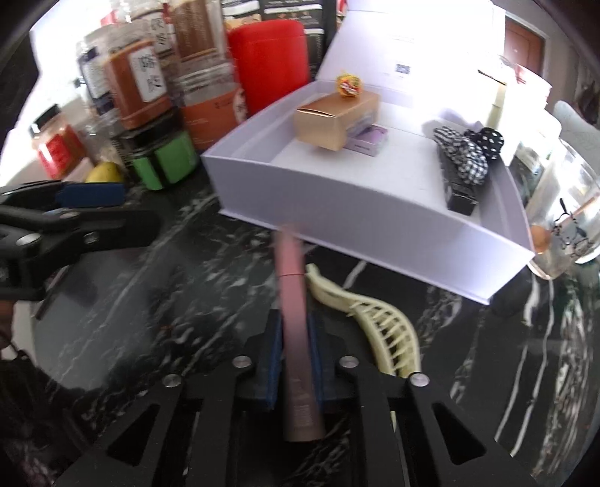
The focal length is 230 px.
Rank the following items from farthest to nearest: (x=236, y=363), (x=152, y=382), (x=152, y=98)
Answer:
(x=152, y=98) → (x=152, y=382) → (x=236, y=363)

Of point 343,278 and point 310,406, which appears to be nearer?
point 310,406

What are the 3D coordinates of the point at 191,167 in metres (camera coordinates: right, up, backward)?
(-0.115, 0.098, -0.225)

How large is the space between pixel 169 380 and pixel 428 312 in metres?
0.141

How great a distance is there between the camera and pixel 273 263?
155 mm

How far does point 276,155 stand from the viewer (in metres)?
0.226

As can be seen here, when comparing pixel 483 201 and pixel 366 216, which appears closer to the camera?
pixel 366 216

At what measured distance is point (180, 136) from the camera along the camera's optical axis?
19.4 cm

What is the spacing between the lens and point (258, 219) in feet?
0.568

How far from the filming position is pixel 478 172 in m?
0.136

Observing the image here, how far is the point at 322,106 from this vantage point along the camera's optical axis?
177 millimetres

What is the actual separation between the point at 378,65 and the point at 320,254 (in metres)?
0.274

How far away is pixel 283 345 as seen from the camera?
107 millimetres

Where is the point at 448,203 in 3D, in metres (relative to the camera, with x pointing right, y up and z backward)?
(0.132, 0.045, -0.162)

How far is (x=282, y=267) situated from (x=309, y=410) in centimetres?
8.1

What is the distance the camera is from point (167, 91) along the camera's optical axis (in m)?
0.172

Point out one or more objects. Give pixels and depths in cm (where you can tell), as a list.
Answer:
- glass jar (563,209)
- pink tube (293,299): 12.2 cm
- open white box (375,228): 12.5 cm

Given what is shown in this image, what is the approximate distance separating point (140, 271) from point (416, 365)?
0.203 m
